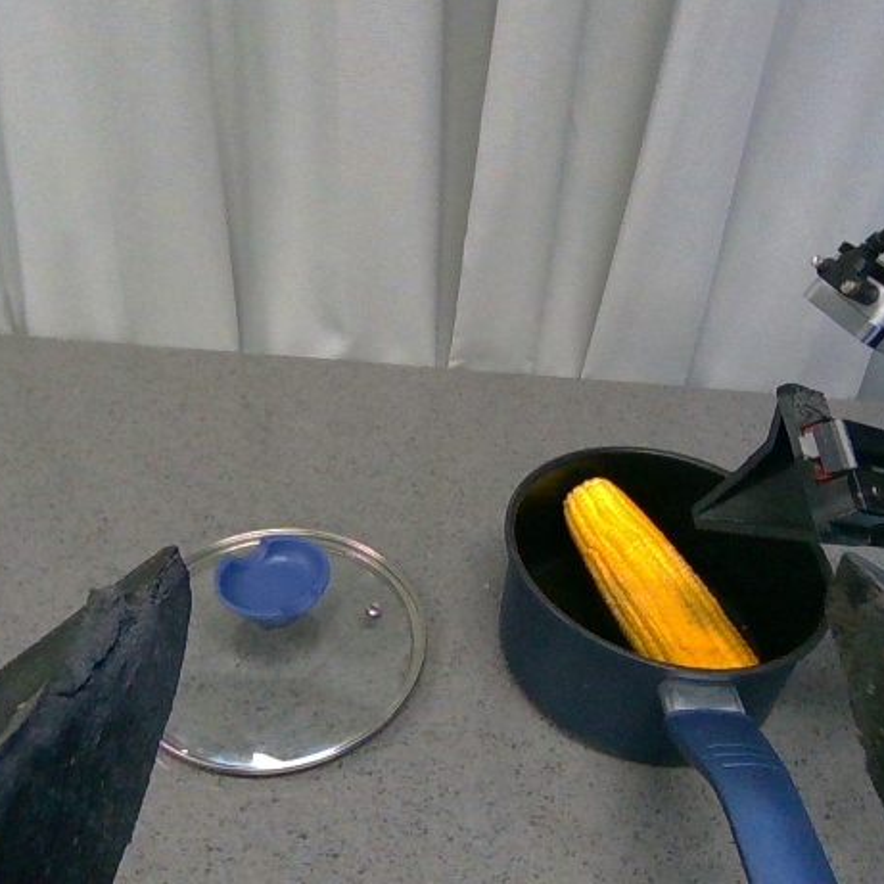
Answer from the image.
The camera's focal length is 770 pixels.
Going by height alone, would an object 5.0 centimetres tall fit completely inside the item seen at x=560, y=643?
yes

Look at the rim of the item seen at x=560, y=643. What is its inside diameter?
16.1 centimetres

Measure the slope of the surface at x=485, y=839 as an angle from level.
0 degrees

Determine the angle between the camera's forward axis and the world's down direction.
56 degrees

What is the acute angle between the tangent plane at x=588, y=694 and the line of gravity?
6 degrees

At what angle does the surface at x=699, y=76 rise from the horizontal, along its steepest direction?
87 degrees

